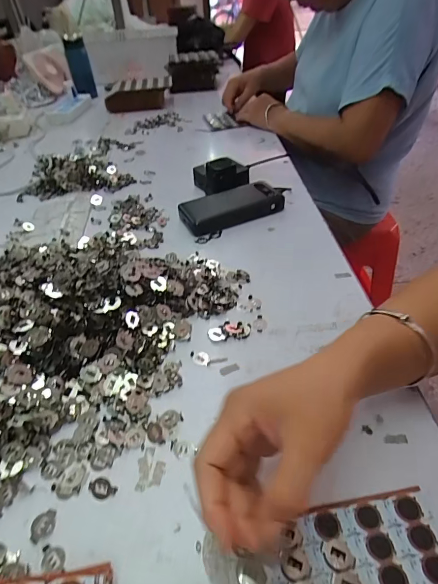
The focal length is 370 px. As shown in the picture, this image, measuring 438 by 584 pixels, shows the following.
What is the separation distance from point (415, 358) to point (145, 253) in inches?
14.26

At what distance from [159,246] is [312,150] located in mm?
413

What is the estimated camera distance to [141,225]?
0.578 m

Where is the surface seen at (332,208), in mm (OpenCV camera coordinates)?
(267, -196, 876)

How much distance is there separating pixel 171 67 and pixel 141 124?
37.0cm

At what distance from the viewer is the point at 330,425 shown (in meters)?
0.223

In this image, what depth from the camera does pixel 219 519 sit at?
0.694 ft

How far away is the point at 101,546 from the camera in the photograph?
10.61 inches

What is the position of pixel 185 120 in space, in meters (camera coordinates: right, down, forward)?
(-0.084, -0.436, 0.949)

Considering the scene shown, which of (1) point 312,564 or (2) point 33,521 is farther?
(2) point 33,521

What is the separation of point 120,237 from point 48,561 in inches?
15.49

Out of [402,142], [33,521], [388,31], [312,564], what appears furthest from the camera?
[402,142]

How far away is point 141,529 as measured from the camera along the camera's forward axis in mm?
276

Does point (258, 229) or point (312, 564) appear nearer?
point (312, 564)

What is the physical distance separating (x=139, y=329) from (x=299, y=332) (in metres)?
0.171

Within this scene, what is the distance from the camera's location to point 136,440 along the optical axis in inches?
12.77

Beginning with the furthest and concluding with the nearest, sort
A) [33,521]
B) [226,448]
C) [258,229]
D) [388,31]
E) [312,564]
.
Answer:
[388,31], [258,229], [33,521], [312,564], [226,448]

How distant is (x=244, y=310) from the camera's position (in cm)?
43.1

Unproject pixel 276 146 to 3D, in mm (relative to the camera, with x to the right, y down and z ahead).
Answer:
(129, -325, 833)

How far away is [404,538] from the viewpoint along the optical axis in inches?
10.17

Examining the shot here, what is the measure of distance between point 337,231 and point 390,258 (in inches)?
8.19

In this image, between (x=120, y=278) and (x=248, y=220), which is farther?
(x=248, y=220)

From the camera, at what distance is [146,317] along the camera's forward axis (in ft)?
1.315
